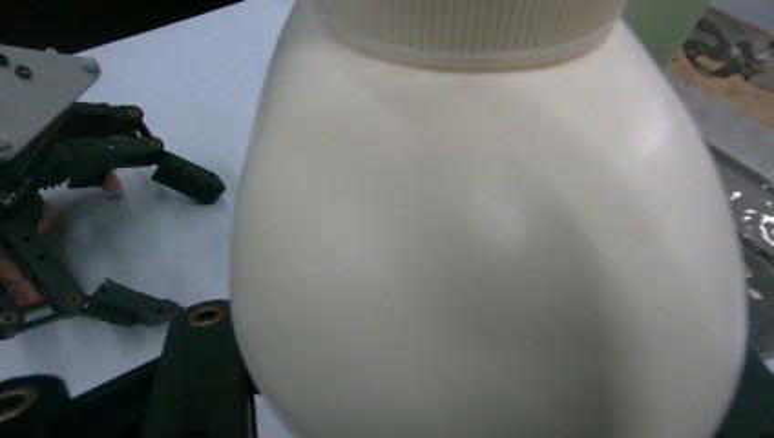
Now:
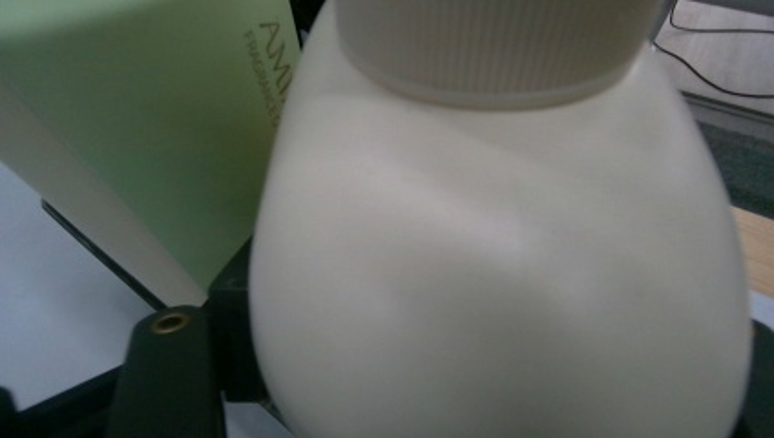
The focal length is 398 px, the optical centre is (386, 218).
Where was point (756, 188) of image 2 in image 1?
out of view
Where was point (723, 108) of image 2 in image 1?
out of view
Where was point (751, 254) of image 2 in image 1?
out of view
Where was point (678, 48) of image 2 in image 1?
out of view
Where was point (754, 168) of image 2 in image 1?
out of view
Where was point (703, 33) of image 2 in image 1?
out of view
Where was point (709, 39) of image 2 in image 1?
out of view
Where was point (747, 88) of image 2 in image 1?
out of view
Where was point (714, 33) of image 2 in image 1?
out of view
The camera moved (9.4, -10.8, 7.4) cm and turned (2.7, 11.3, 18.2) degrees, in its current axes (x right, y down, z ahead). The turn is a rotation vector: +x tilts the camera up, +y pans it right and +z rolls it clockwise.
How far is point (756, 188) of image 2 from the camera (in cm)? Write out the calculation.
Match in image 1: out of view, so can't triangulate
Estimated depth ≈ 105.6 cm
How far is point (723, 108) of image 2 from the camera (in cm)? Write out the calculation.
Match in image 1: out of view, so can't triangulate
Estimated depth ≈ 123.1 cm
